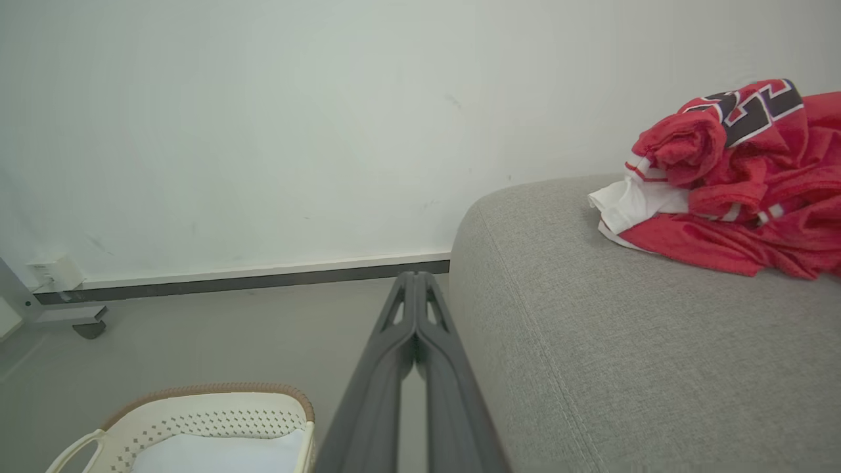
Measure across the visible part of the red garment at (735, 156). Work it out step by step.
Real size ≈ 14.2 cm
Endpoints: (729, 271), (739, 88)
Apparent size = √((739 - 729)² + (271 - 88)²) = 183 px
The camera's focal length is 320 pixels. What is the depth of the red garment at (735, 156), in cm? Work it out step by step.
Distance from the camera = focal length × real size / apparent size = 320 × 14.2 / 183 = 24.8 cm
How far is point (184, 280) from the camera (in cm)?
84.5
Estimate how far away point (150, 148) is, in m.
0.661
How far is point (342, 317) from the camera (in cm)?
76.9
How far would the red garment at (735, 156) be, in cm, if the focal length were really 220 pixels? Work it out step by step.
Distance from the camera = focal length × real size / apparent size = 220 × 14.2 / 183 = 17.1 cm
